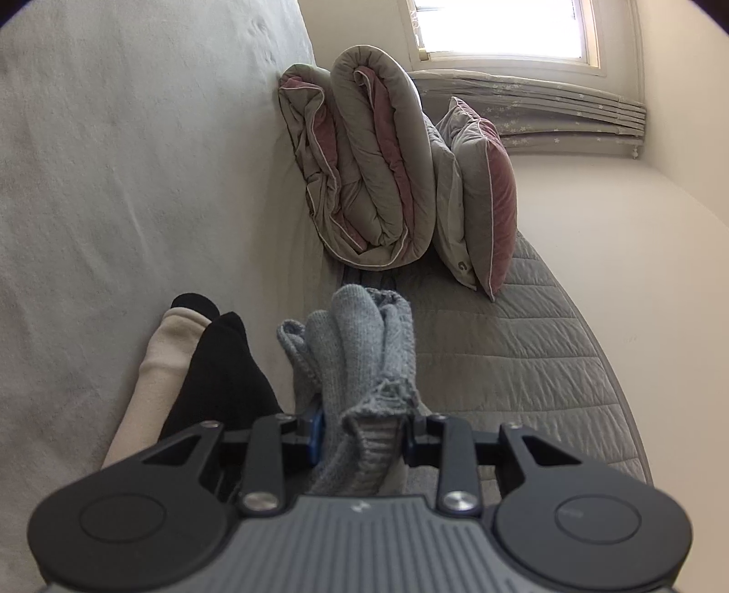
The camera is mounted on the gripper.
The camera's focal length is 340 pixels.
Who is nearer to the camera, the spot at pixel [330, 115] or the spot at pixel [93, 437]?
spot at pixel [93, 437]
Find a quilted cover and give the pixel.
[523, 346]
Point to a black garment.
[218, 378]
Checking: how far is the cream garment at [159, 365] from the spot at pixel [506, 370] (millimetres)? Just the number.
635
